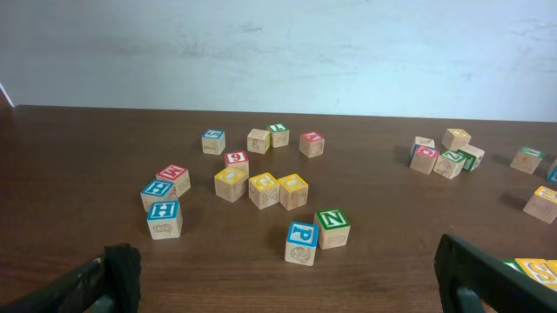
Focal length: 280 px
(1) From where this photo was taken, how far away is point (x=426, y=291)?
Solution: 27.2 centimetres or so.
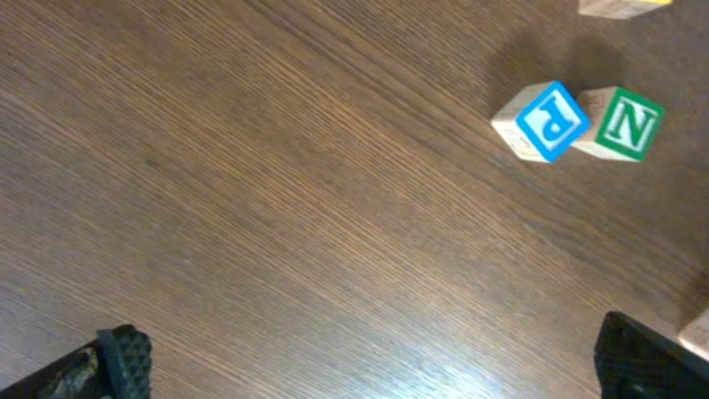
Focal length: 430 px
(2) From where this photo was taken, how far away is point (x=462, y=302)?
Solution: 25.3 centimetres or so.
